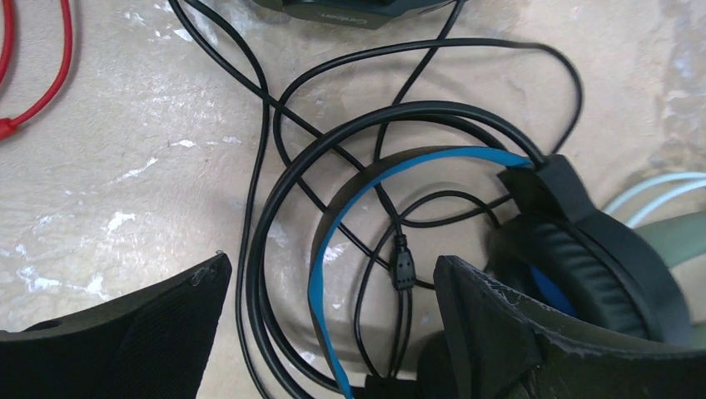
the black headphones near (583, 241) left/right of gripper: right
gripper advance to level with the black headphones near (583, 241) (cm): 2.0
